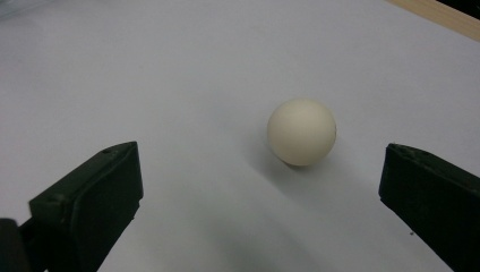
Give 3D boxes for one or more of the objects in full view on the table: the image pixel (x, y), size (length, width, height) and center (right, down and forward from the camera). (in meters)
- white ball: [300, 132]; [0.035, 0.030, 0.036]; [0.034, 0.002, 0.144] m

